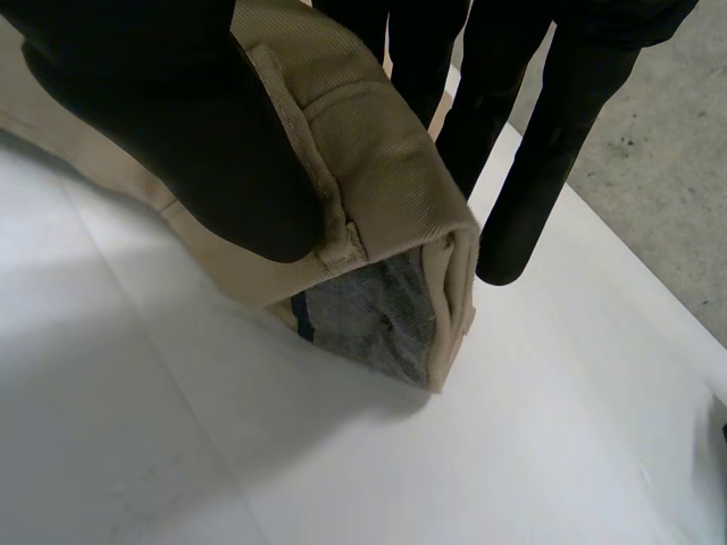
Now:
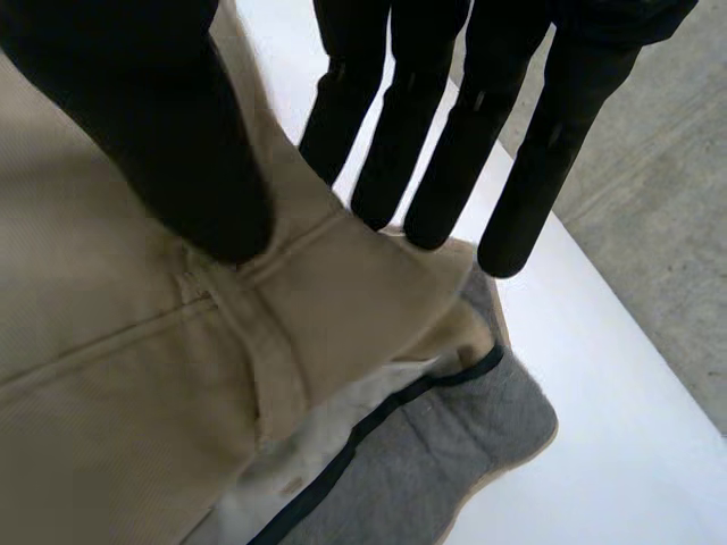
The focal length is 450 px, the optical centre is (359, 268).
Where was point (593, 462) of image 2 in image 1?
hidden
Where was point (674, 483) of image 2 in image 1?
[566, 236]
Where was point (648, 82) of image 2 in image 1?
out of view
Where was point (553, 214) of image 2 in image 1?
[456, 70]
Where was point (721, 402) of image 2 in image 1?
[597, 193]
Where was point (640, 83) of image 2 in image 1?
out of view
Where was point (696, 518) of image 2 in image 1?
[581, 253]
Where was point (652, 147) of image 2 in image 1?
out of view
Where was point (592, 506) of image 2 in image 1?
hidden
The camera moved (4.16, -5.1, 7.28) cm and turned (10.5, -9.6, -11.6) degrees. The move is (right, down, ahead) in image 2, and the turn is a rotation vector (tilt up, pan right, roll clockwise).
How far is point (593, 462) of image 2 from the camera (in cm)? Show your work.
Same point in image 1: hidden, so can't triangulate
Estimated depth ≈ 23.4 cm
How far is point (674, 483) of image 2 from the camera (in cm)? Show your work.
Same point in image 1: (566, 236)
Lens distortion: small
Corrected for the turn = (566, 236) rotated by (-10.5, 9.6, 11.6) degrees = (663, 375)
Shift in y = 375 - 483 = -108 px
Pixels from centre = 375 - 268 = 107 px
Depth = (focal length · move down - pixels from centre · move ahead) / shift = (450 · (-5.1) - 107 · 7.28) / (-108) = (-2295 - 778.96) / (-108) = -3073.96 / (-108) = 28.5 cm
